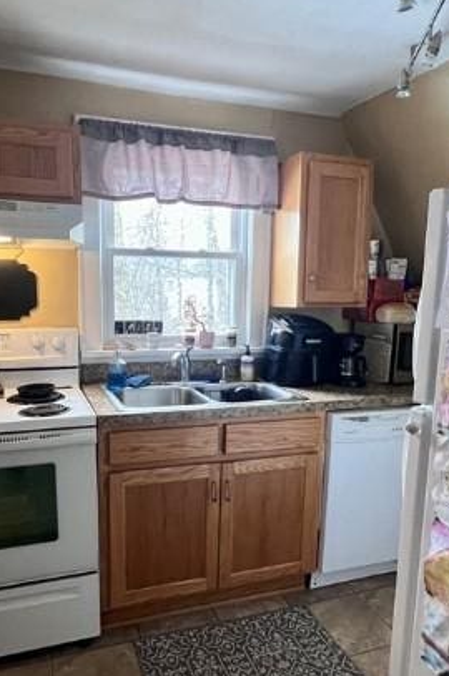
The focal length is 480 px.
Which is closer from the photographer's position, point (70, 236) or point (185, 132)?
point (70, 236)

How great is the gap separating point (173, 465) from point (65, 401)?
0.55 meters

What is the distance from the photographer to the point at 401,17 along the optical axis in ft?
6.98

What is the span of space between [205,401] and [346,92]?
1818 millimetres

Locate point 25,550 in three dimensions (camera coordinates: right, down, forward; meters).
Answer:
(-0.77, 0.83, 1.70)

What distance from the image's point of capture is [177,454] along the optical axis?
6.62 feet

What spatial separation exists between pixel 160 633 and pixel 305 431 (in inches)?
43.6

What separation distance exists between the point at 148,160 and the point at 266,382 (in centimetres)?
132

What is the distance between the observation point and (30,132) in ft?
6.54

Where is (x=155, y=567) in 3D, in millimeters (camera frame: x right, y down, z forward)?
(-311, 1016, 2013)

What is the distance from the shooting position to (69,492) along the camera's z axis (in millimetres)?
1764

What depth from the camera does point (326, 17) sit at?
2.09 metres

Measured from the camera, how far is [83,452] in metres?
1.79

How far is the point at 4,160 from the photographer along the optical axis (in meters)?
1.95

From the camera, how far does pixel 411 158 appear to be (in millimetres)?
2836

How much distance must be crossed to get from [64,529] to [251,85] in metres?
2.38

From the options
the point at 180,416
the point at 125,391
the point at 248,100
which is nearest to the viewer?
the point at 180,416

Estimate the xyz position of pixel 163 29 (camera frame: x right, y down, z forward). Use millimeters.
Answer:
(-275, -1265, 2096)

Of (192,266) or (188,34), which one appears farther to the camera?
(192,266)

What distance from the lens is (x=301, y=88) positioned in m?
2.76

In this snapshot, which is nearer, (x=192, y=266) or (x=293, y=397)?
(x=293, y=397)

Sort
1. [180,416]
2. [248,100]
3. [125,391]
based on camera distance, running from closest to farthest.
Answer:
1. [180,416]
2. [125,391]
3. [248,100]

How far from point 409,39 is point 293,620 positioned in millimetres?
2566
